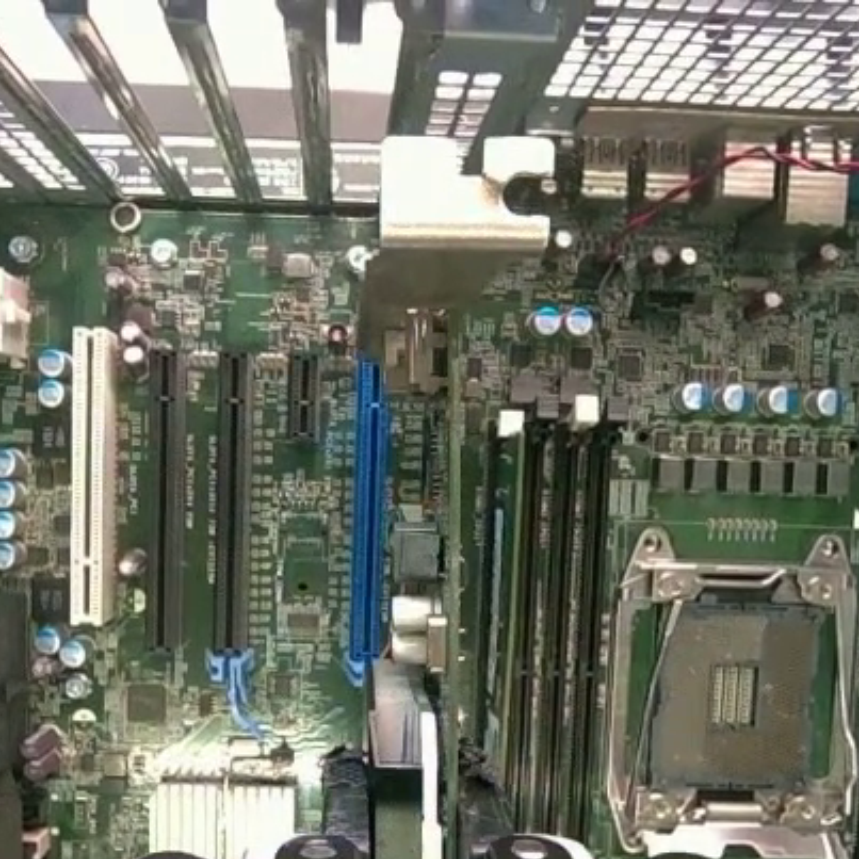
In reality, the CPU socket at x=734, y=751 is 7.6cm wide.
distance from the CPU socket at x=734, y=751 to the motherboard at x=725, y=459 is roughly 9.1cm
